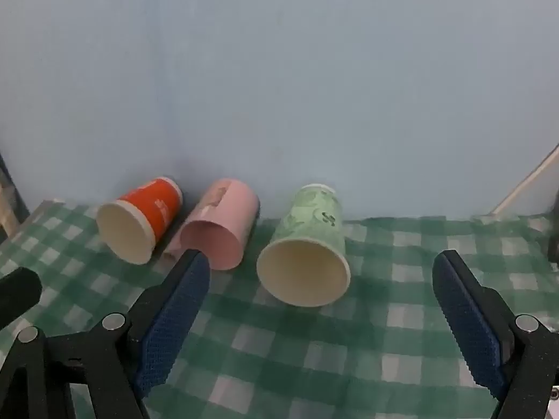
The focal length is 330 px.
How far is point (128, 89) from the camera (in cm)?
37.8
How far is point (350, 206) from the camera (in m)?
0.434
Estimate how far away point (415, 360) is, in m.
0.253
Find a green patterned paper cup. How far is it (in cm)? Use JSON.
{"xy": [303, 267], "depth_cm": 31.8}
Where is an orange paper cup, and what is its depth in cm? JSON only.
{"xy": [130, 223], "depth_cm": 34.6}
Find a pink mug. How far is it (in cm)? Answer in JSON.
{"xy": [217, 228], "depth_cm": 36.0}
